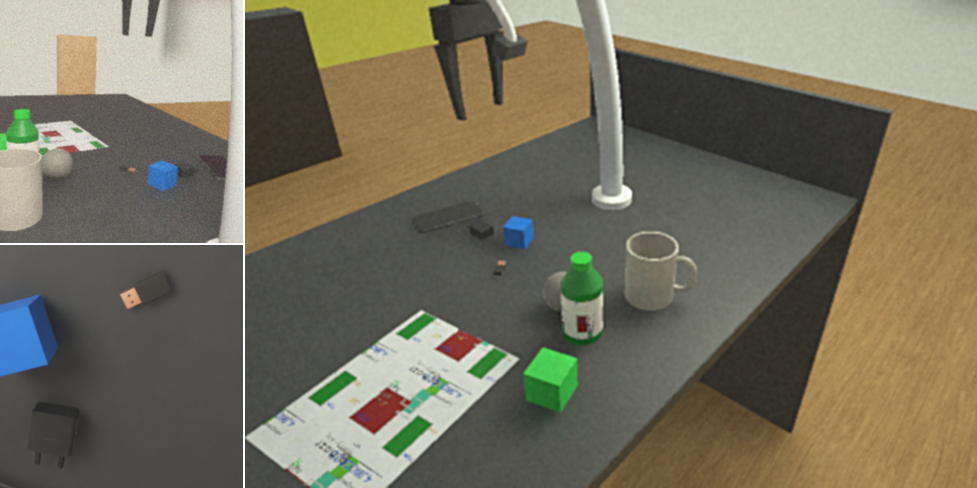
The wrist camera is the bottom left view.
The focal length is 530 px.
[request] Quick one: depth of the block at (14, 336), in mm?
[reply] Approximately 375 millimeters
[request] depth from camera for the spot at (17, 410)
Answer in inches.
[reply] Approximately 17.3 inches
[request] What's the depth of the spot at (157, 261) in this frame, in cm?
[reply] Approximately 39.5 centimeters
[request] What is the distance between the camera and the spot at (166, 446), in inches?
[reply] Approximately 17.4 inches
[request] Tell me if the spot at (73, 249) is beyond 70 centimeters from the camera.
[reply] No
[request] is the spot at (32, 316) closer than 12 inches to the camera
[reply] No
